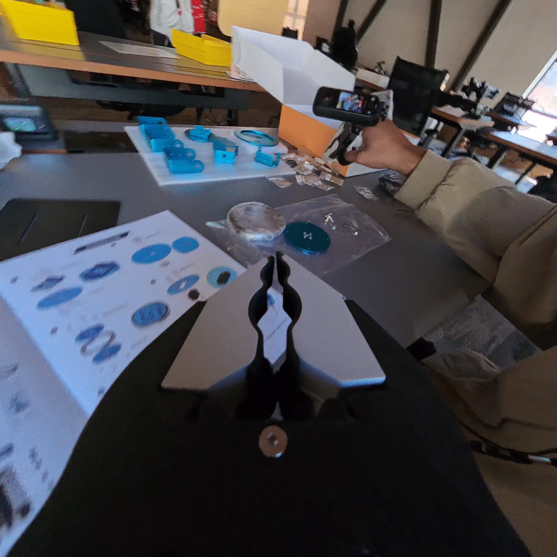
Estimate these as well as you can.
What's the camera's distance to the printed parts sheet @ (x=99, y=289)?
About 0.26 m.

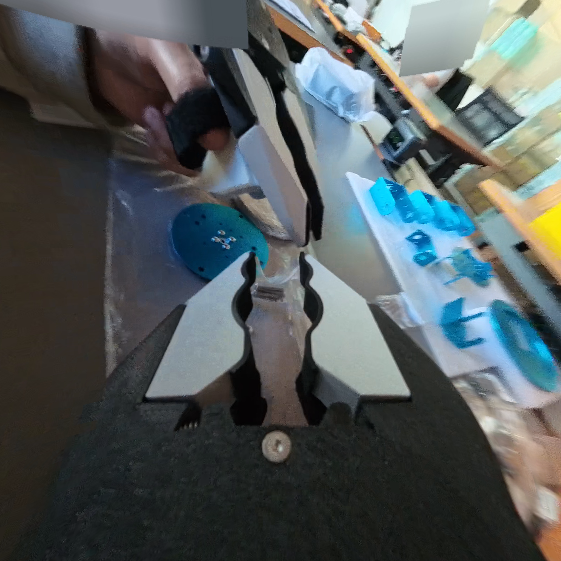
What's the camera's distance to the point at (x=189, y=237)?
About 0.19 m.

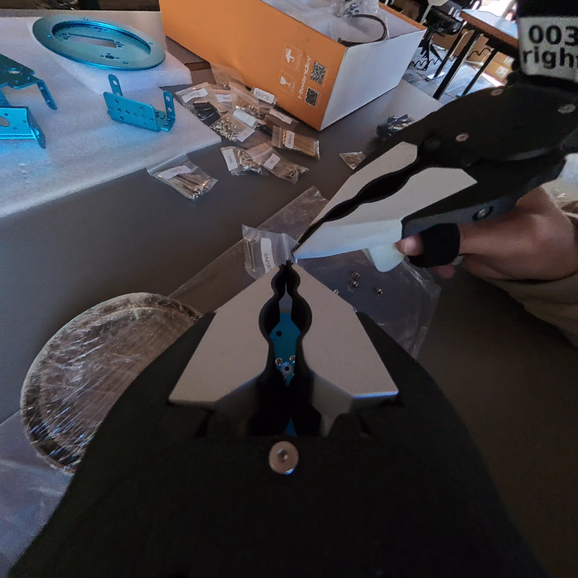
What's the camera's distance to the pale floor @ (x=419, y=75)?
About 3.18 m.

